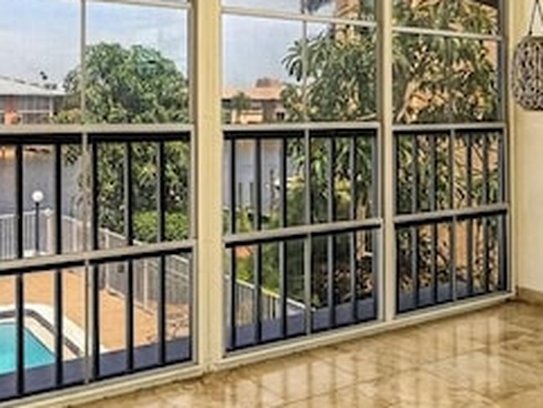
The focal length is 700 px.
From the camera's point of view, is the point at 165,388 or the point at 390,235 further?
the point at 390,235

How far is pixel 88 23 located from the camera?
317cm

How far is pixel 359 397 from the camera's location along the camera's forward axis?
11.5ft

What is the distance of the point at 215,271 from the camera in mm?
3703

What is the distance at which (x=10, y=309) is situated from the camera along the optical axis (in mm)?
3194

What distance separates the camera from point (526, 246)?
5.17m

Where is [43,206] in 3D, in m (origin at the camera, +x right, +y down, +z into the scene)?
(-1.08, 0.01, 3.24)

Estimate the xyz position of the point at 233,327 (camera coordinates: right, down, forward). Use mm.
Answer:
(-220, 661, 3895)

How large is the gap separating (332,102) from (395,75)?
55cm

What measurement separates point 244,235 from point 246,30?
1.12 m

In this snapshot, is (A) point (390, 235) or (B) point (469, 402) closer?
(B) point (469, 402)

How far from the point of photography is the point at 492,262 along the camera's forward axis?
204 inches

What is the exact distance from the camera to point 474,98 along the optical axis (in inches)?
193

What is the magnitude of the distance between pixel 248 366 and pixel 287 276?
22.0 inches

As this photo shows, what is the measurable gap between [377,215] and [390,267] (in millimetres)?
334

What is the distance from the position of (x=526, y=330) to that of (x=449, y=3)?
2.14 metres

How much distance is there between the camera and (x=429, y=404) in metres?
3.45

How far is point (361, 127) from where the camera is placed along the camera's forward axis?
4.29 m

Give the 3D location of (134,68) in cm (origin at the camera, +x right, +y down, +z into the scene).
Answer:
(-68, -67, 335)

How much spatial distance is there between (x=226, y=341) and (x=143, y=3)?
72.1 inches

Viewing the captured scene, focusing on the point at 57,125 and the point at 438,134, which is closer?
the point at 57,125
